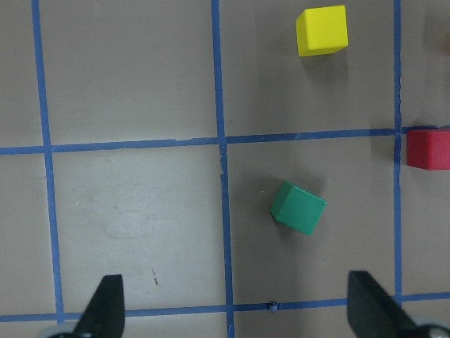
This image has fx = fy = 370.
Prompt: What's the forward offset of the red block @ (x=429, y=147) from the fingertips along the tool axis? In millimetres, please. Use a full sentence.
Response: The red block @ (x=429, y=147) lies ahead of the gripper tips, along the gripper axis, by 302mm.

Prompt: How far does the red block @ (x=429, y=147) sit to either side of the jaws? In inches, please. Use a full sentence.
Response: The side-to-side move that centers the gripper on the red block @ (x=429, y=147) is 10.4in right.

